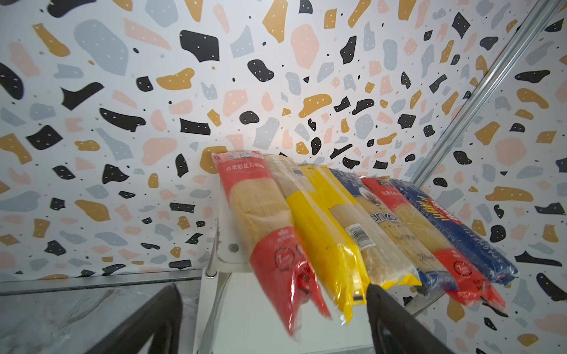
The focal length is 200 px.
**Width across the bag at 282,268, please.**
around 5.9 centimetres

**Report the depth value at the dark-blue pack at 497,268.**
around 31.3 centimetres

